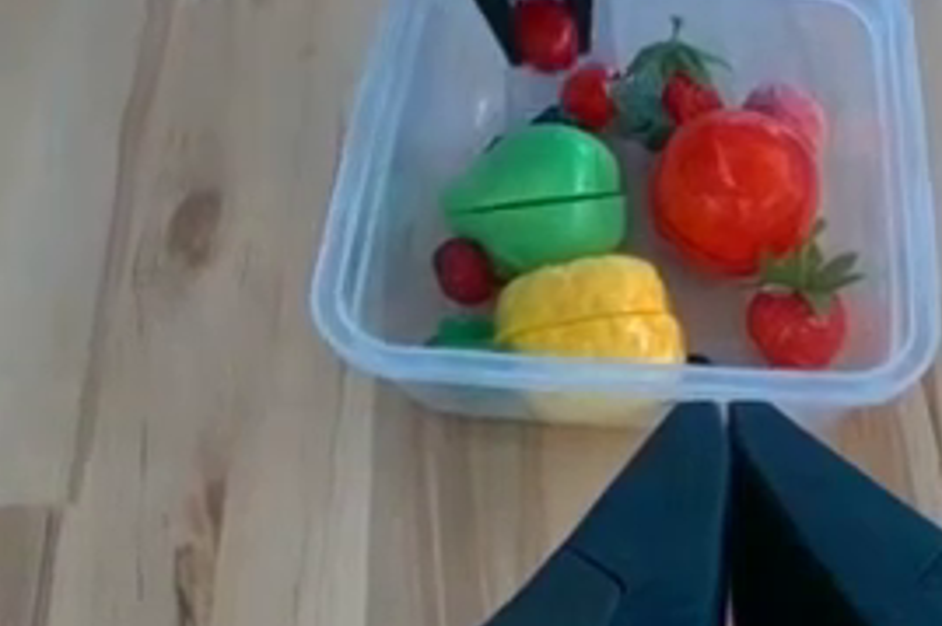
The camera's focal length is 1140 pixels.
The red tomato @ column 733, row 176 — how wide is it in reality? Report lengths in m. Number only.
0.053
